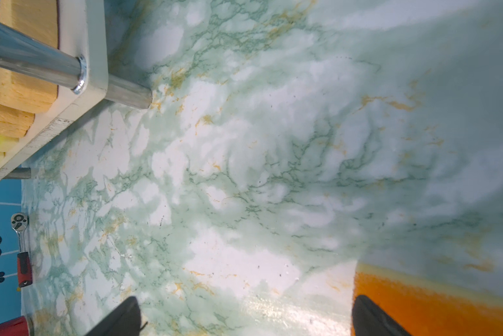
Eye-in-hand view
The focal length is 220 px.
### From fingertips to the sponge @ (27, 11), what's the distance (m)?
around 0.299 meters

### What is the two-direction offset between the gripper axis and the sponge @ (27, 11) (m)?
0.197 meters left and 0.127 meters up

